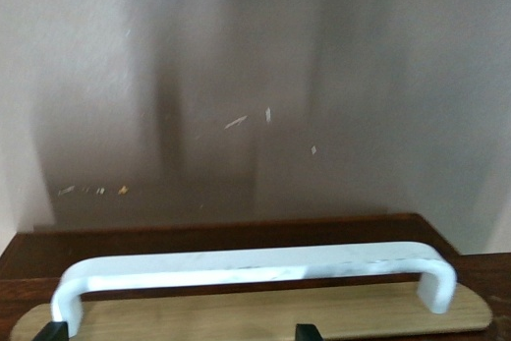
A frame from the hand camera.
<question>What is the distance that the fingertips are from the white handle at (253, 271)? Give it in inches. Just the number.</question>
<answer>1.8</answer>
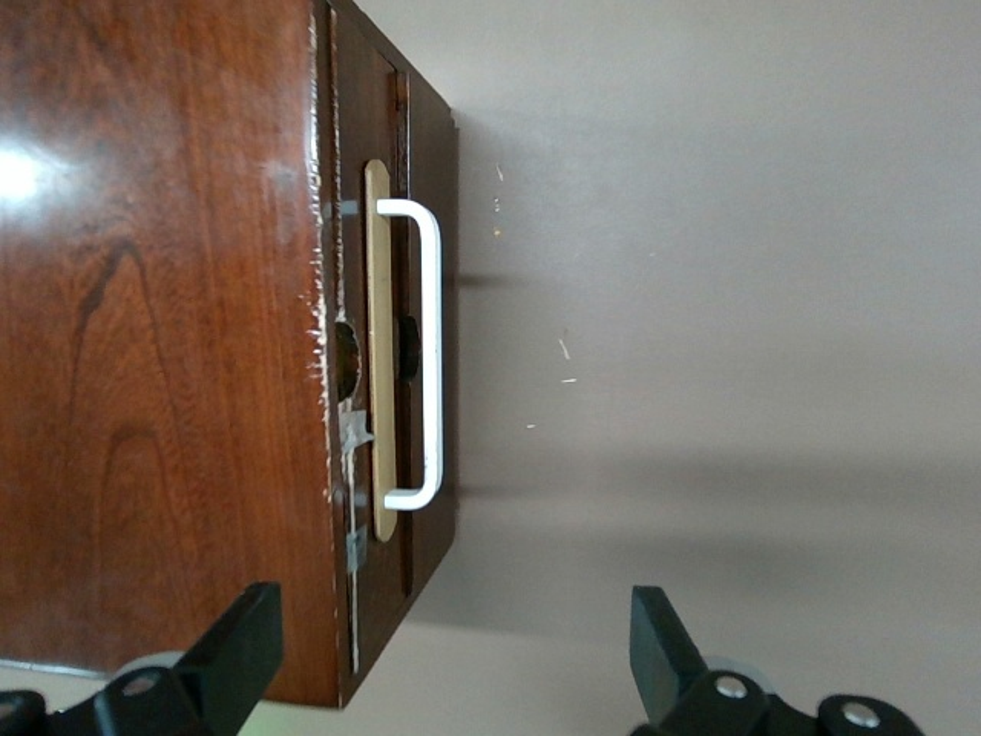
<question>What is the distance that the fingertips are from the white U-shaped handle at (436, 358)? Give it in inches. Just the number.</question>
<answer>6.4</answer>
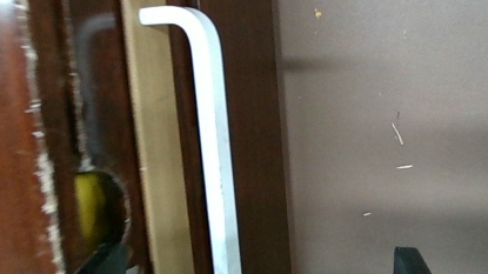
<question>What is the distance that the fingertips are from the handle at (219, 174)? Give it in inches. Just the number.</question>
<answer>1.6</answer>
